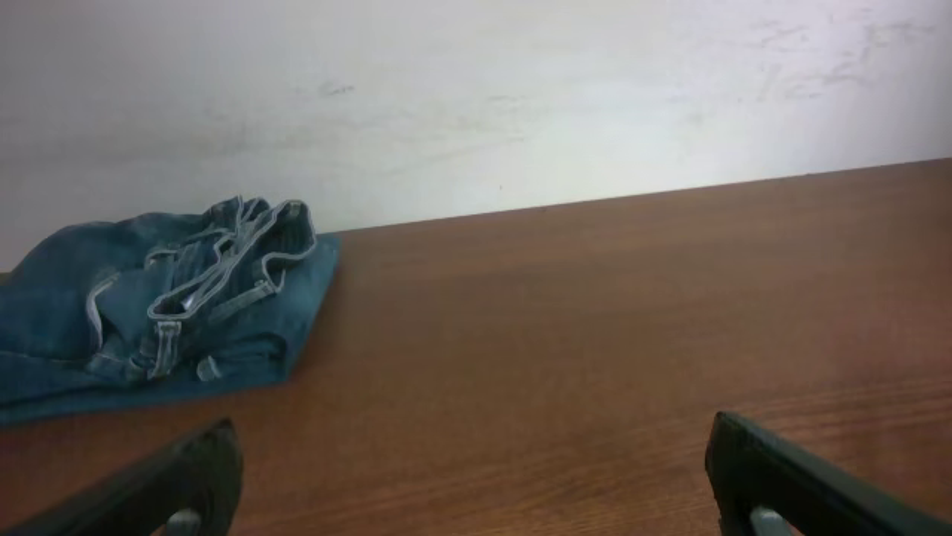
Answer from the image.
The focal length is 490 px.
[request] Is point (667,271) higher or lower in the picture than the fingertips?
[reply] higher
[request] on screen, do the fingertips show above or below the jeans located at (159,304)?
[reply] below
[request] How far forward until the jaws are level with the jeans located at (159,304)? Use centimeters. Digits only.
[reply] 23.0
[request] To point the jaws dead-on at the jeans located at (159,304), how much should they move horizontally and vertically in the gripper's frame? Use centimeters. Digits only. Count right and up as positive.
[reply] (-23.0, -10.4)
